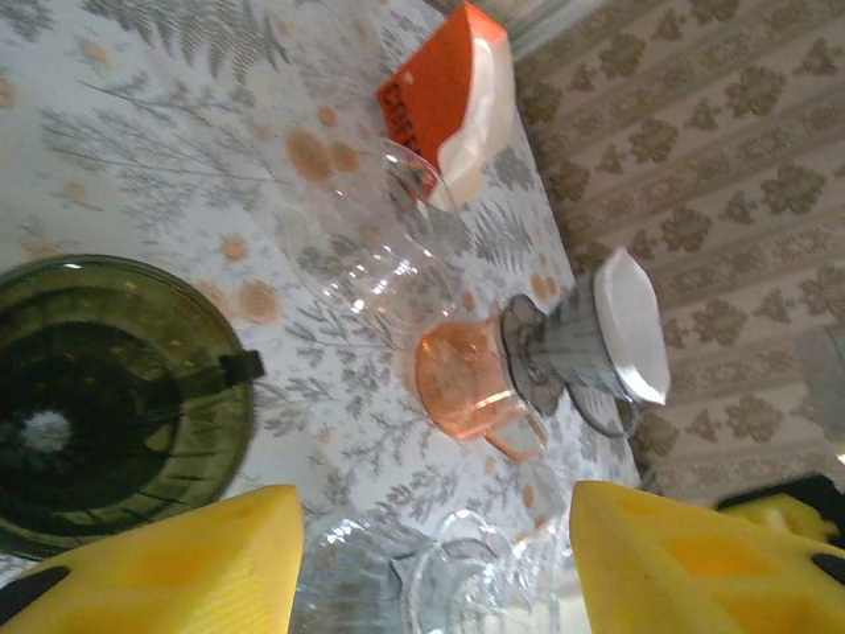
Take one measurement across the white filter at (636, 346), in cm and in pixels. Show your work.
Physical size ≈ 10.1 cm
Opposite edges: (615, 252), (648, 400)
Apparent size = √((648 − 615)² + (400 − 252)²) = 152 px
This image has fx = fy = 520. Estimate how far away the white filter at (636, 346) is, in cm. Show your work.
Distance from the camera = focal length × physical size / apparent size = 520 × 10.1 / 152 = 34.6 cm
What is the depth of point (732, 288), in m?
0.709
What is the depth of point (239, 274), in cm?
32.9
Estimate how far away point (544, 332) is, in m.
0.376
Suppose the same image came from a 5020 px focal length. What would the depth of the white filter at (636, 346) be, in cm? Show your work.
Distance from the camera = focal length × physical size / apparent size = 5020 × 10.1 / 152 = 333.6 cm
